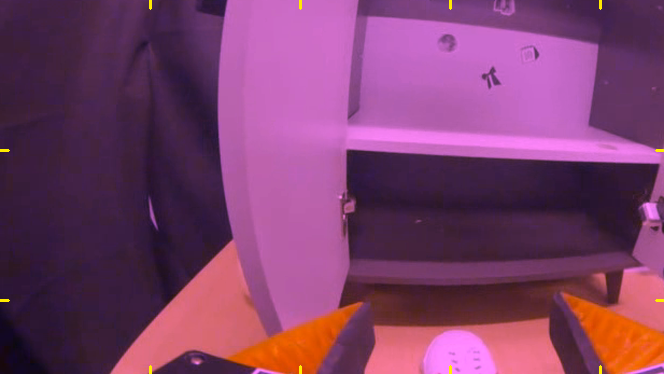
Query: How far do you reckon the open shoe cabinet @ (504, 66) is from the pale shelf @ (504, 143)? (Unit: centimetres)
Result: 27.1 cm
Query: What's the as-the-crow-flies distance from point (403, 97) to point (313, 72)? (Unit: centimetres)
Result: 39.5 cm
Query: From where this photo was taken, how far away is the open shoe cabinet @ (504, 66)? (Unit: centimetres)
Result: 54.8 cm
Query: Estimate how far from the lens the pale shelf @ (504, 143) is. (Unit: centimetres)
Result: 39.2 cm
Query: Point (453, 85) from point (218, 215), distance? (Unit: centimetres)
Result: 62.6 cm
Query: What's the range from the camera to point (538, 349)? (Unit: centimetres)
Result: 39.8 cm
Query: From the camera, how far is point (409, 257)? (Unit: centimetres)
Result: 50.3 cm
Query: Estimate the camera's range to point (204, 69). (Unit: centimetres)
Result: 69.9 cm
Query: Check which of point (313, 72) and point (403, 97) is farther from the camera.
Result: point (403, 97)
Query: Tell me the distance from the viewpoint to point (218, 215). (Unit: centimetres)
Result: 80.6 cm
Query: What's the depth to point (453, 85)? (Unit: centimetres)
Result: 58.5 cm
